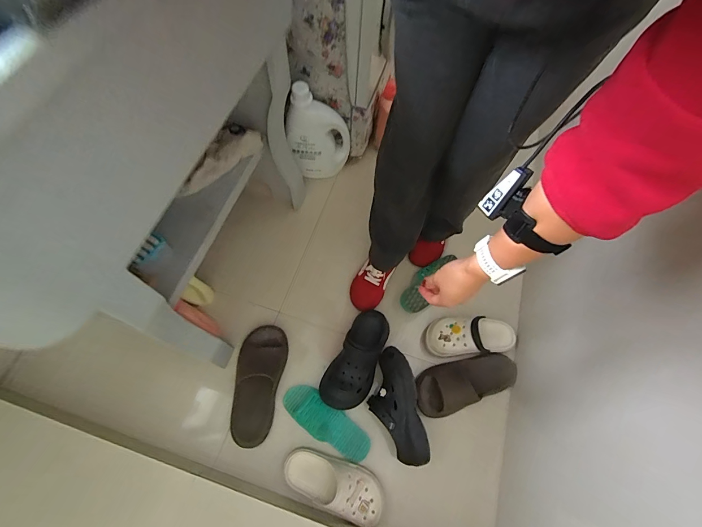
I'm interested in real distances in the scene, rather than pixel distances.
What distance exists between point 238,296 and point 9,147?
0.73 meters

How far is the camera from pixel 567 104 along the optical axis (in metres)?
0.53

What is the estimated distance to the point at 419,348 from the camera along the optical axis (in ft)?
3.03

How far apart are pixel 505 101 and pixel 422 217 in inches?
13.56

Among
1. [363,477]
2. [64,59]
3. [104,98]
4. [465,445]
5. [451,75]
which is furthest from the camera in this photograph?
[465,445]

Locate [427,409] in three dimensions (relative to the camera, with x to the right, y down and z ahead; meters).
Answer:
(0.187, 0.360, 0.823)

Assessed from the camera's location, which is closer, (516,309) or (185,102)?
(185,102)

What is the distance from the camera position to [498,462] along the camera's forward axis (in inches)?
32.44

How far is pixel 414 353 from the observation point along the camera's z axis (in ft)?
3.02

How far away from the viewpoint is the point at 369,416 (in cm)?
92.0

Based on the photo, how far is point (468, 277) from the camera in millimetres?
459

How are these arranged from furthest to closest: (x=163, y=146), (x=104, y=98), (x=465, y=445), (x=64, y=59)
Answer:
(x=465, y=445)
(x=163, y=146)
(x=104, y=98)
(x=64, y=59)

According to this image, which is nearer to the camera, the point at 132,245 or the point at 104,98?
the point at 104,98

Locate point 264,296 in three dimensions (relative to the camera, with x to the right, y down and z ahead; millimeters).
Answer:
(-246, 93, 954)

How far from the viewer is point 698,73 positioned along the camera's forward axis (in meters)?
0.21

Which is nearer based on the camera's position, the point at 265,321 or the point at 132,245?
the point at 132,245

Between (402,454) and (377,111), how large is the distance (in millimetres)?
998

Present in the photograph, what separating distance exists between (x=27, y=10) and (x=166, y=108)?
0.18 m

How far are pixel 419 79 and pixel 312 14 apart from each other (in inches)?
15.60

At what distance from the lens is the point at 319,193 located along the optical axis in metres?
1.09

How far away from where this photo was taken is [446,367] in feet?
2.90

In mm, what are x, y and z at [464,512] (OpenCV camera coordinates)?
(271, 592, 794)

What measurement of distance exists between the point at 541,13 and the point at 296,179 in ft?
2.49
